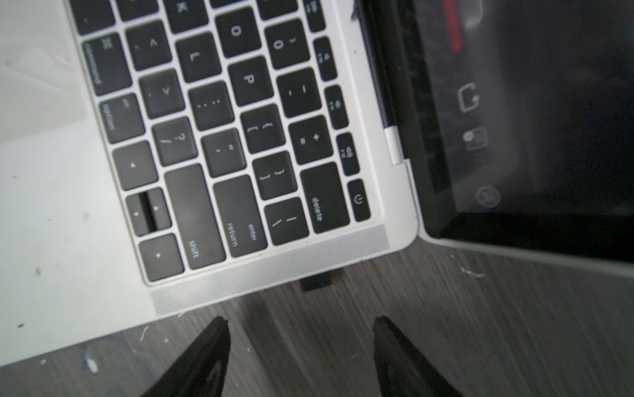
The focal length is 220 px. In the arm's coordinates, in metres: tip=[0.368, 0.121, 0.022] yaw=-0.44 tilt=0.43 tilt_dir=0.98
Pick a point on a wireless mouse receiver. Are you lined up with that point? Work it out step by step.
Wireless mouse receiver: pixel (317, 280)
Where the gripper would land: (305, 312)
Offset right in the picture ~ 0.005 m
Offset up in the picture ~ 0.017 m
Picture right, in the arm's axes = (cos(yaw), sin(yaw)) = (cos(-0.44), sin(-0.44)) = (0.905, -0.426)
Picture up, in the arm's axes = (-sin(yaw), cos(yaw)) = (0.426, 0.905)
Move = offset right * picture right + offset up * picture up = 0.005 * (0.905, -0.426) + 0.017 * (0.426, 0.905) = (0.012, 0.013) m
Target = tip + move = (0.368, 0.121) + (0.012, 0.013) = (0.380, 0.134) m
Length of the move = sqrt(0.012**2 + 0.013**2) = 0.018 m
Lined up (within 0.02 m)? 0.018 < 0.02, so yes
